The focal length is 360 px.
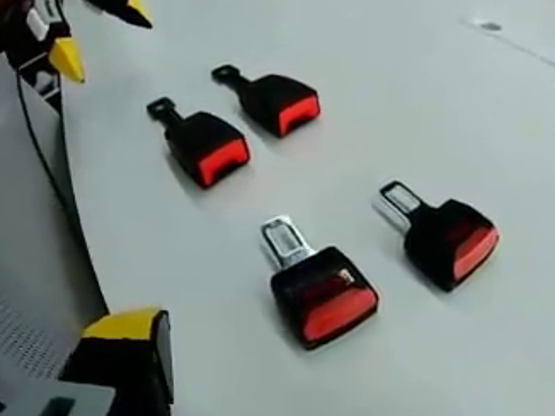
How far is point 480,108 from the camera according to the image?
13.30 inches

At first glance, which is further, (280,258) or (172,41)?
(172,41)

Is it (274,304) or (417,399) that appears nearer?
(417,399)

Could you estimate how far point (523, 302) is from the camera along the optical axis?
0.193 m

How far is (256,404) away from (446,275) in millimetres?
139

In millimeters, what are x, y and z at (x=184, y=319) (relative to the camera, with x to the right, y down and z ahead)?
(-61, 71, 220)

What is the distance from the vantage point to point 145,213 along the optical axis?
0.929ft

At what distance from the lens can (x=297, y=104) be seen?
12.47 inches

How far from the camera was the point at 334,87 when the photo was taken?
1.247ft

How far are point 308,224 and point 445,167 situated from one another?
0.130 metres

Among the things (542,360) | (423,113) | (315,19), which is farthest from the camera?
(315,19)

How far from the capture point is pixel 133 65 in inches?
18.66

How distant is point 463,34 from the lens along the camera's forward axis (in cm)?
47.2

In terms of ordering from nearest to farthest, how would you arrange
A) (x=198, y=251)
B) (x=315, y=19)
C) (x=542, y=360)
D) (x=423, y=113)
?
1. (x=542, y=360)
2. (x=198, y=251)
3. (x=423, y=113)
4. (x=315, y=19)

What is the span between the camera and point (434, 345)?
0.188 metres

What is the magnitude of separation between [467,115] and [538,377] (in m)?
0.273

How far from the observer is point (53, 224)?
0.933 feet

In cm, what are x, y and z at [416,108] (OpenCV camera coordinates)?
(14.2, -10.3, 34.3)

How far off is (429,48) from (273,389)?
0.467 m

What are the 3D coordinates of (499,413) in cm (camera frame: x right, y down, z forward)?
(11.5, 12.2, 15.2)

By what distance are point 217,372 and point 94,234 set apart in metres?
0.156

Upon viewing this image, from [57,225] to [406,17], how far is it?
1.901 ft

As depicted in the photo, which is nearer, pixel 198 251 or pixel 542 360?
pixel 542 360
